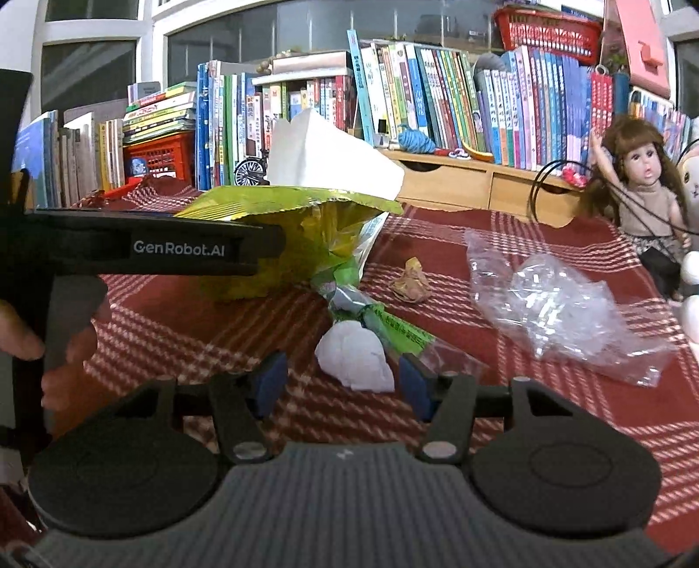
1. How far back from the lens is the point at 542,105?
440 millimetres
2. How far does the camera sit from the point at 538,81?
423 millimetres
3. Is it the point at 214,288 or the spot at 393,332 that's closer to the camera?
The spot at 393,332
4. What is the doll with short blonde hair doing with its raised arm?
The doll's hair is long and brown, not short and blonde, and its arm is simply held up.
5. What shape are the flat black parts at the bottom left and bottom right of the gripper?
They are rounded, like discs.
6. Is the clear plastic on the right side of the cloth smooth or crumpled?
Crumpled
7. The small tan scrap at 410,279 nearer to the lens than the crumpled white paper ball at 356,358? Write 1 for yes and 0 for no.
0
